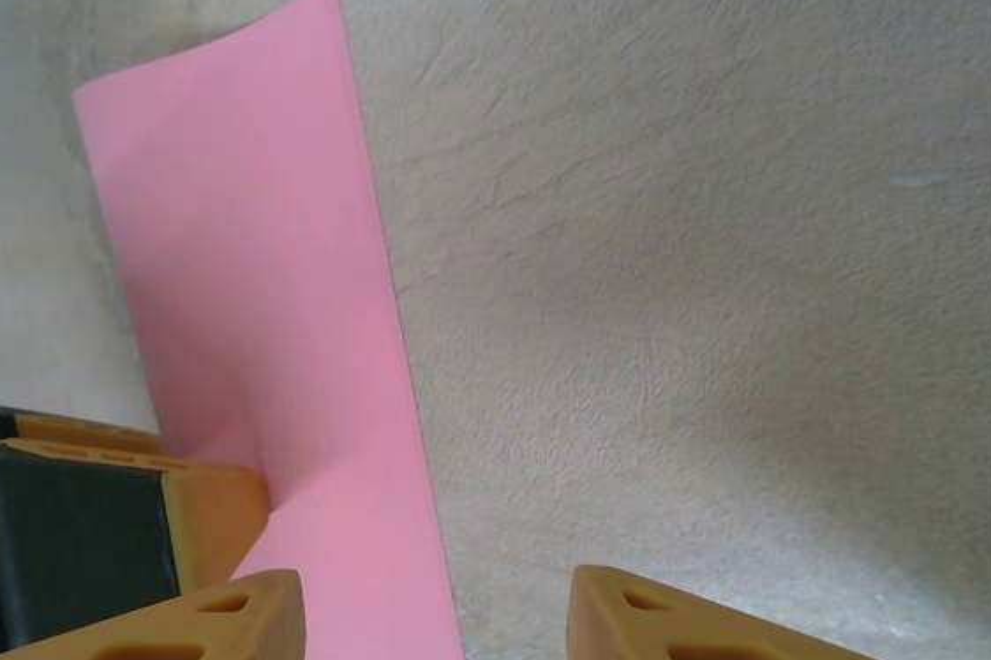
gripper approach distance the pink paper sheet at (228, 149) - 116 mm.
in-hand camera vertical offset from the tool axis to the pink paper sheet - Up 37 mm.
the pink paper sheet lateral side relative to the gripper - Left.
